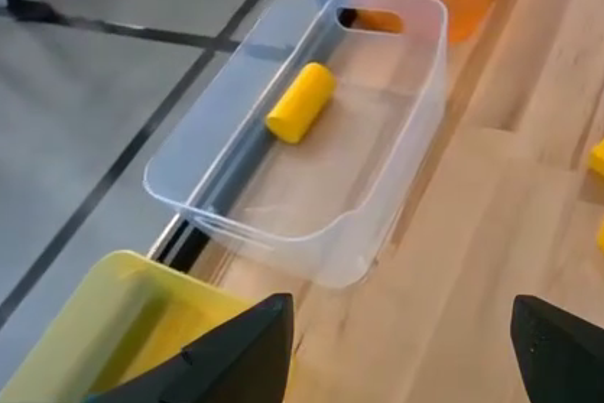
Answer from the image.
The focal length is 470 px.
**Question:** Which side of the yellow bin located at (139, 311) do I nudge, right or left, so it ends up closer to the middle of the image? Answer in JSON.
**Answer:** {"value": "left"}

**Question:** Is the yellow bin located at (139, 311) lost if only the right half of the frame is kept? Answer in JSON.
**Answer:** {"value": "yes"}

